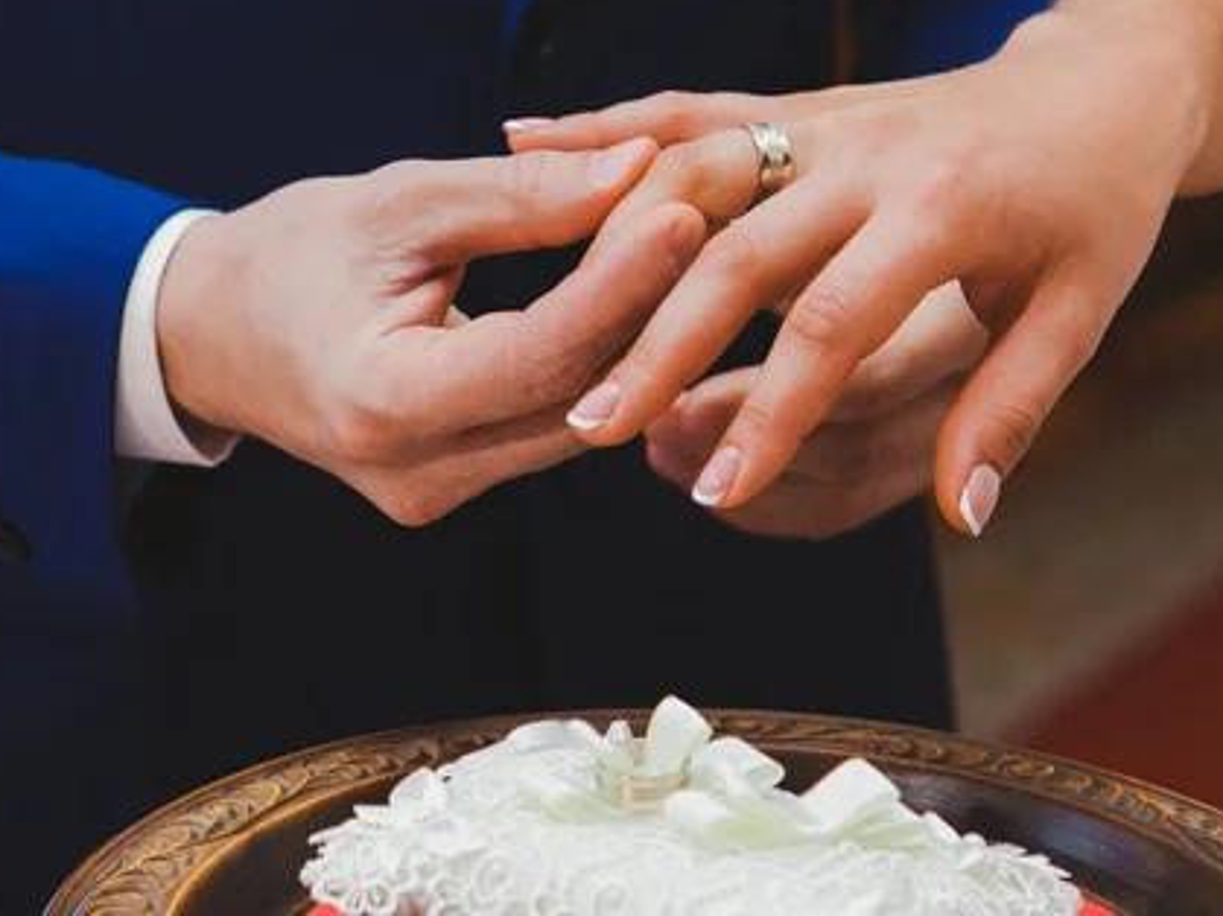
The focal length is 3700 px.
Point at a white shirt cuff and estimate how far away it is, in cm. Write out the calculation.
Pixel: (144, 371)
Edges: (150, 237), (161, 459)
Apparent size = √((161 - 150)² + (459 - 237)²) = 222 px
Physical size ≈ 6.6 cm
Depth = focal length · physical size / apparent size = 3700 · 6.6 / 222 = 110.0 cm
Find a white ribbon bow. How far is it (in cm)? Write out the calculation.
Pixel: (725, 786)
Edges: (509, 745), (953, 832)
Apparent size = √((953 - 509)² + (832 - 745)²) = 452 px
Physical size ≈ 10.6 cm
Depth = focal length · physical size / apparent size = 3700 · 10.6 / 452 = 86.8 cm
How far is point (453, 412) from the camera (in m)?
0.975
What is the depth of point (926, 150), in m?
1.014
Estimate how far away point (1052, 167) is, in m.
1.019
